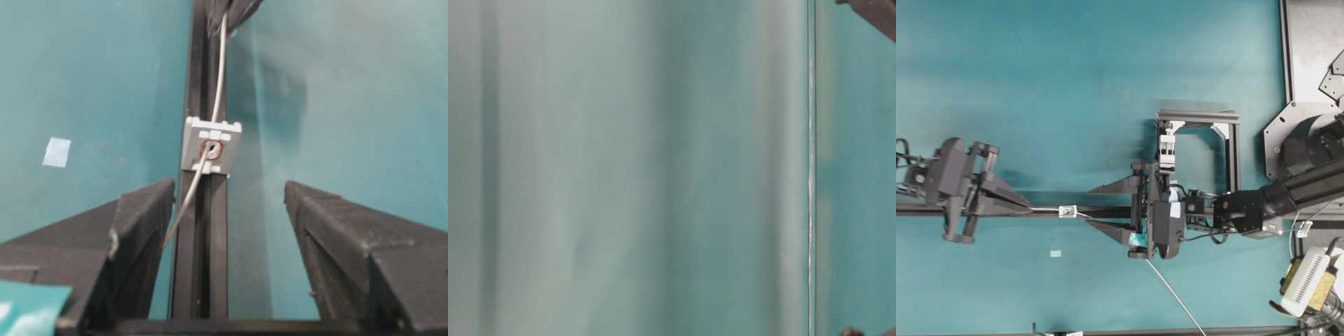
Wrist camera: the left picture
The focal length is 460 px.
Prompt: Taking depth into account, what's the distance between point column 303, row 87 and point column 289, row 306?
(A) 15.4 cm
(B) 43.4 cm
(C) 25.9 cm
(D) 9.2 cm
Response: (A)

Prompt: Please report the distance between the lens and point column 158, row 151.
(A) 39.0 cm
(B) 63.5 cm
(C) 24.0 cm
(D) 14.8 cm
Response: (C)

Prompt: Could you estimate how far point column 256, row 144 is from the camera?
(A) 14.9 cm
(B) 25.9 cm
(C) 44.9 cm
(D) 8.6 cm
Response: (B)

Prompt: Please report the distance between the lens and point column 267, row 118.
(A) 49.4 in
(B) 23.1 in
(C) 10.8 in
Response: (C)

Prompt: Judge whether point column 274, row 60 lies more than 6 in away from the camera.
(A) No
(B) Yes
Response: (B)

